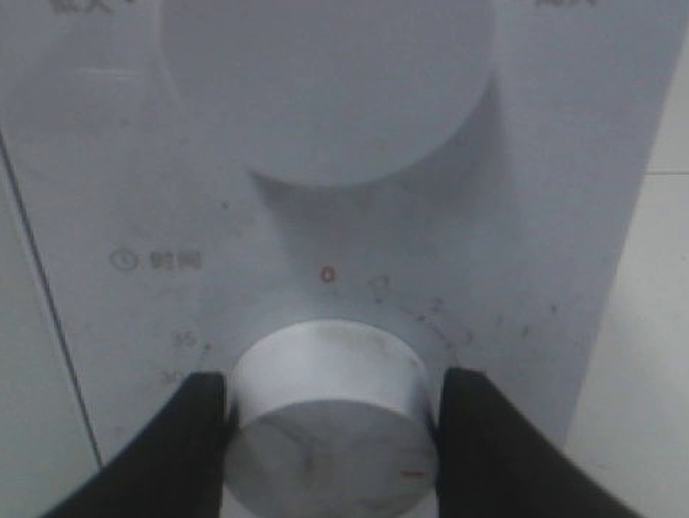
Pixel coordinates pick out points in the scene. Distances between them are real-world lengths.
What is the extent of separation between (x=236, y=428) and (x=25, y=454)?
0.212 feet

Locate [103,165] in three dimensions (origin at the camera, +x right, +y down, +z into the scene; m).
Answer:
(-0.036, -0.014, 0.107)

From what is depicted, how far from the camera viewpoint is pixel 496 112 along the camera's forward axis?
0.348 feet

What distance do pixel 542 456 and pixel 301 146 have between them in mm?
48

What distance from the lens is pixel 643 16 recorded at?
9.9cm

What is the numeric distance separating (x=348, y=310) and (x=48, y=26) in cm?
6.3

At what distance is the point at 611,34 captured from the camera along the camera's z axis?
0.330 ft

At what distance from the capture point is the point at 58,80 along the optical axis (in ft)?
0.327

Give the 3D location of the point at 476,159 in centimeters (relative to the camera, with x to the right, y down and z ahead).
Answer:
(2.0, -1.5, 10.9)

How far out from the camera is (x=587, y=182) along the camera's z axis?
0.114m

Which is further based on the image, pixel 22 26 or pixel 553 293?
pixel 553 293

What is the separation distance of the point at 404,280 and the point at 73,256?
0.056 meters

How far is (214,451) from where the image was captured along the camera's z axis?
0.107m

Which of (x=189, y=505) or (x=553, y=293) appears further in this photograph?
(x=553, y=293)

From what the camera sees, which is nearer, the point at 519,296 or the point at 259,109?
the point at 259,109

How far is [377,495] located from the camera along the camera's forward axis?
0.119m

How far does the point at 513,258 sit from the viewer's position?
12.1 centimetres
